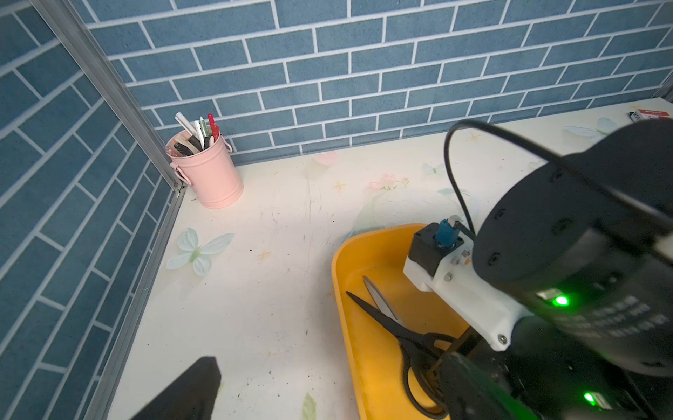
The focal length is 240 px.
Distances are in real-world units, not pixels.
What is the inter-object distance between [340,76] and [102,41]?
41.3 cm

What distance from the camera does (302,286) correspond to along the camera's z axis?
356mm

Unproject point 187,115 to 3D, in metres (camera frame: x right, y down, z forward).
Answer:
(-0.302, -0.219, 0.504)

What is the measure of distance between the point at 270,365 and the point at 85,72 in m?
0.538

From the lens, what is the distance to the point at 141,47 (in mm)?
410

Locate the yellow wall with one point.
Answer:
(338, 277)

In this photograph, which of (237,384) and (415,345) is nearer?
(415,345)

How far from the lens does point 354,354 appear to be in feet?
0.958

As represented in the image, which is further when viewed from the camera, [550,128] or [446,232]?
[550,128]

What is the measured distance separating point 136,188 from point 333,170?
1.323ft

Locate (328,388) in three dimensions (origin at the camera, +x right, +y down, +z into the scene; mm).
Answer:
(0, 179, 275)

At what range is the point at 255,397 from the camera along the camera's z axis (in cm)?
27.7

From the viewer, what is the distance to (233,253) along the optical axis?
0.408 m

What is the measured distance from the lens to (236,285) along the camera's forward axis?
1.217ft

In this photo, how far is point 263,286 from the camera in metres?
0.364

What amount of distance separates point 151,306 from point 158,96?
1.250ft

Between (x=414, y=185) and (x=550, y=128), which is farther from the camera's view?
(x=550, y=128)

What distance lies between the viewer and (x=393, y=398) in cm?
26.1
